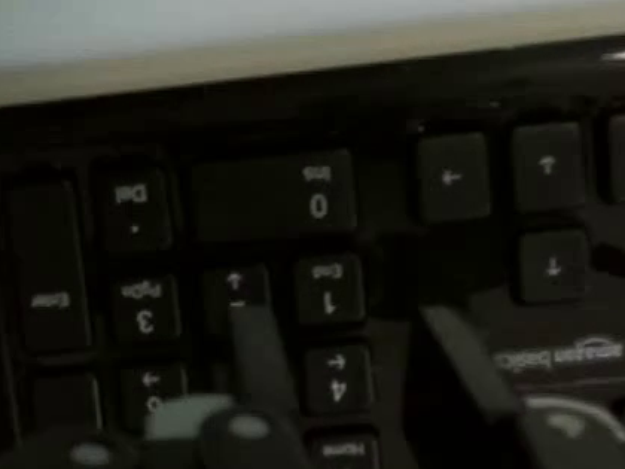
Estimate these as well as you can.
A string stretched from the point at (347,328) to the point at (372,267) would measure 1.4 centimeters.
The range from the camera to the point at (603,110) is 23.0 centimeters.
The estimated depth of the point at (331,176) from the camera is 22.3 centimeters.
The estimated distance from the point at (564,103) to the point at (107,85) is 9.3 centimeters.
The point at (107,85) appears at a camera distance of 23.0 centimeters.
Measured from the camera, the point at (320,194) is 22.3 centimeters away.
